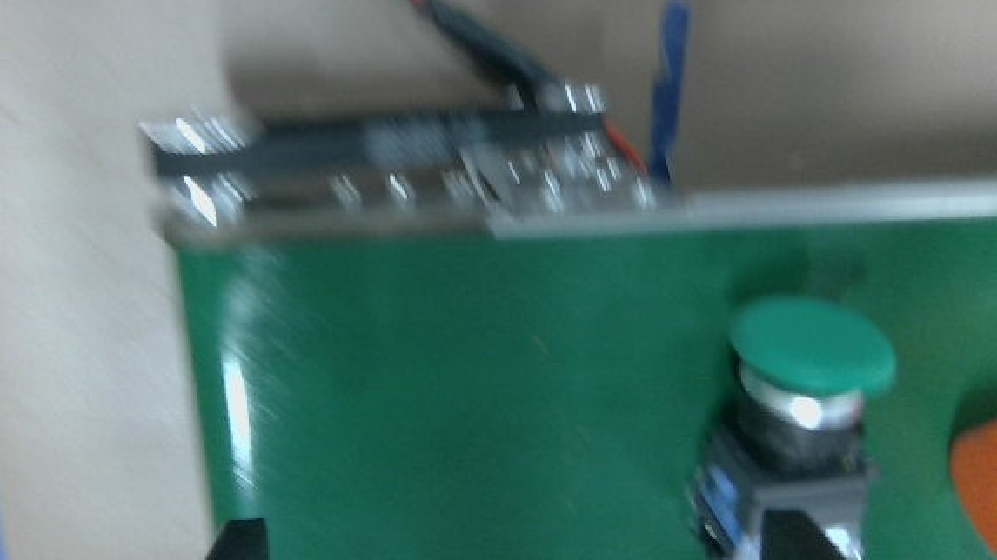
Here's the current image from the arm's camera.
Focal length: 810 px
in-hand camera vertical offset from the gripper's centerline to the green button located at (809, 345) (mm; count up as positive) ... 25
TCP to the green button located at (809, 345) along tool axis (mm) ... 55
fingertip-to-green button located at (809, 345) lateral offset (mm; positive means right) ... 83
